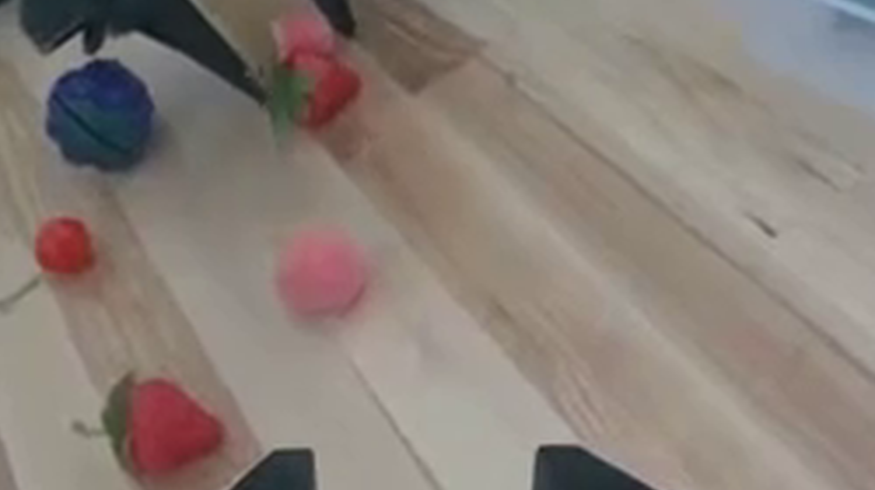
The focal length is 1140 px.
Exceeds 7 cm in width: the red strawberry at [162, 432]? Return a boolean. false
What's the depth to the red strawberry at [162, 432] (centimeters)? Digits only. 40.2
